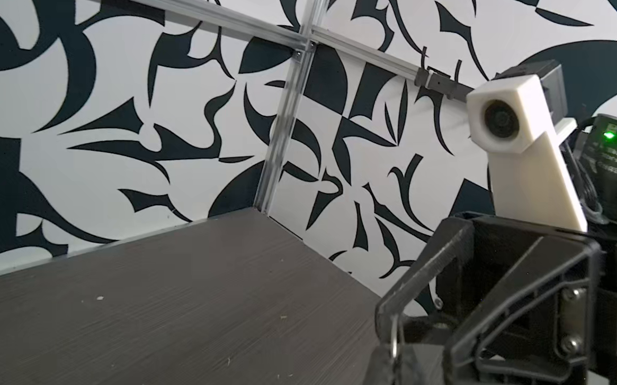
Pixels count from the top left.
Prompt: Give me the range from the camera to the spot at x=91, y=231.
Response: 0.728 metres

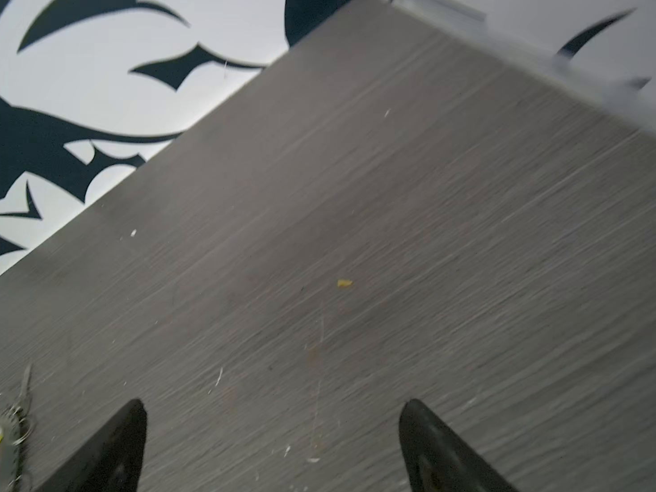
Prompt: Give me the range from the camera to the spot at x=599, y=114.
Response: 0.244 metres

